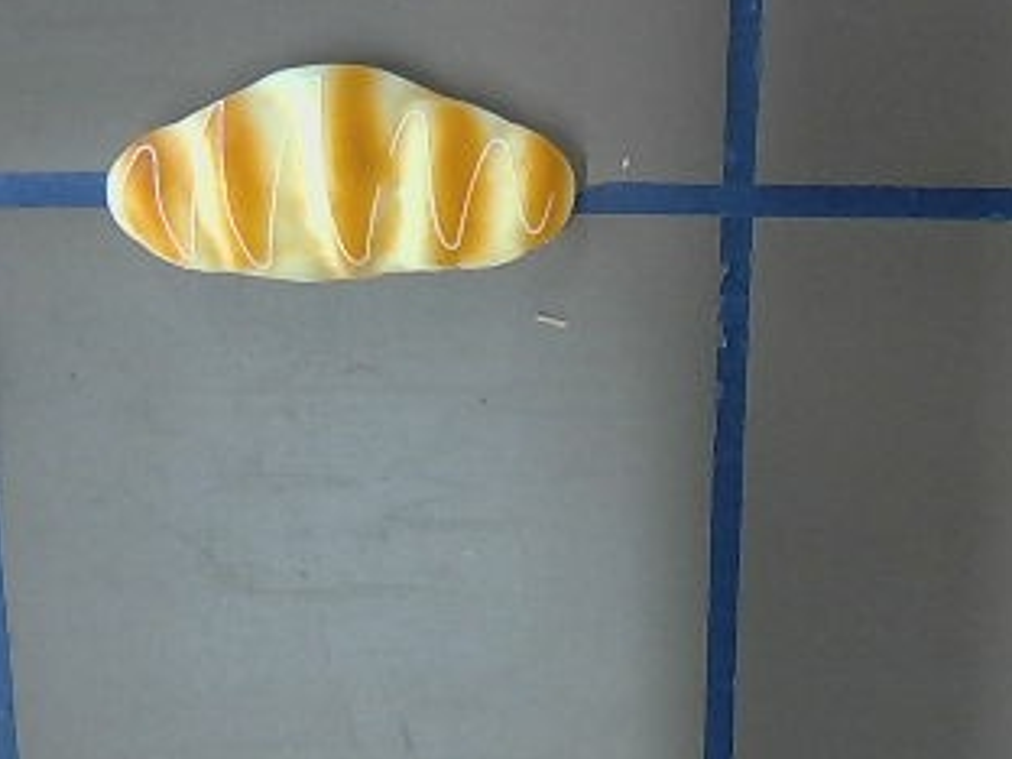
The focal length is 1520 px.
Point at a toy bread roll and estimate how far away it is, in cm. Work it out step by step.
Location: (345, 176)
Opposite edges: (108, 173), (575, 173)
Apparent span = 575 − 108 = 467 px
Actual span ≈ 13.5 cm
Depth = focal length × actual span ÷ apparent span = 1520 × 13.5 ÷ 467 = 43.9 cm
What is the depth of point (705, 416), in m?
0.485
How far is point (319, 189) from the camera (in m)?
0.432
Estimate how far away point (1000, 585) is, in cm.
50.0
